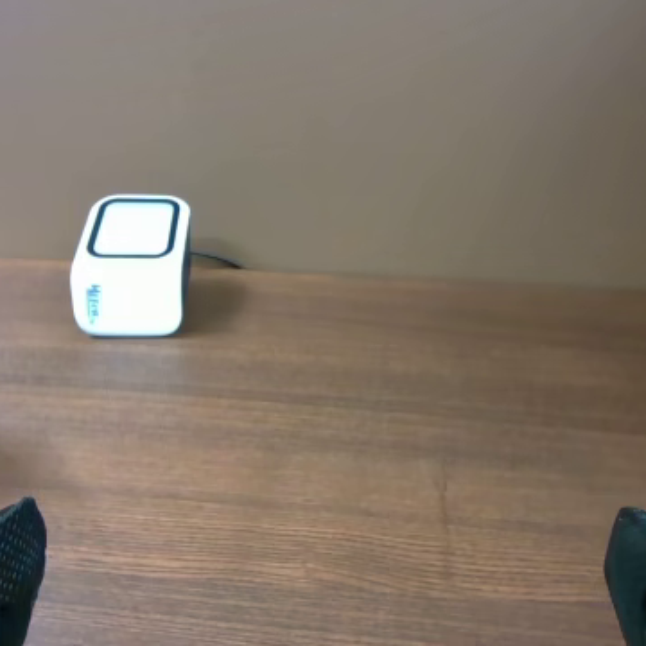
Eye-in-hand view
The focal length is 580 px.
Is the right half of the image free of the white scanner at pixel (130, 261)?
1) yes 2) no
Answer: 1) yes
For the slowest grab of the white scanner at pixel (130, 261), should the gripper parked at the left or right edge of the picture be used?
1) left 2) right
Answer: 2) right
